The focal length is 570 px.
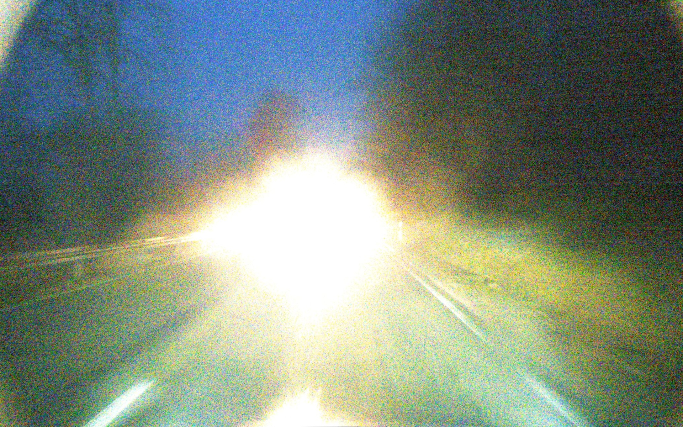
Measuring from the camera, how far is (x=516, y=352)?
251 inches

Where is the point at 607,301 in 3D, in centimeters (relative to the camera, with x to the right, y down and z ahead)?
(354, 119, 782)

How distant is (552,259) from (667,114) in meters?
4.05

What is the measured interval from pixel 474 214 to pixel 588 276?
69.4 ft

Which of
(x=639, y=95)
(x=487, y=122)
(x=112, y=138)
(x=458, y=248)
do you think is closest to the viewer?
(x=639, y=95)

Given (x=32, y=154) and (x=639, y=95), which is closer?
(x=639, y=95)

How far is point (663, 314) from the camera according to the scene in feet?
21.6

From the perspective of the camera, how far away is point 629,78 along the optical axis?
14.3 metres

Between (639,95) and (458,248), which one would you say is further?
(458,248)

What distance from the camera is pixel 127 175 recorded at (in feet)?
76.4

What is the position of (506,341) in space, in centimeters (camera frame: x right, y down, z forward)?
(192, 150, 691)

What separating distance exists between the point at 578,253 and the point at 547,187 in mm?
9081

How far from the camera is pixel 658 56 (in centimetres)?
1198

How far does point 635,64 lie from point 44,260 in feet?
41.8

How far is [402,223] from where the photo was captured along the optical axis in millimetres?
28062

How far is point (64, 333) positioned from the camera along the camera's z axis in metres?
7.19

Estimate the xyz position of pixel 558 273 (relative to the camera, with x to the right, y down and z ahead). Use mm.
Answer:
(3815, 1091, 10365)

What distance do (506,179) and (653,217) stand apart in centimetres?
1097

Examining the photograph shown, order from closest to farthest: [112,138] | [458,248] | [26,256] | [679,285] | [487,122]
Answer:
[679,285] < [26,256] < [458,248] < [112,138] < [487,122]

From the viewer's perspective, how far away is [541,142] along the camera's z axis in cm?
2217

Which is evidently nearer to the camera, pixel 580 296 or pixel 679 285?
pixel 679 285

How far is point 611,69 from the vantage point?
12.2 metres

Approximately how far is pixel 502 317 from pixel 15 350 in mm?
5890
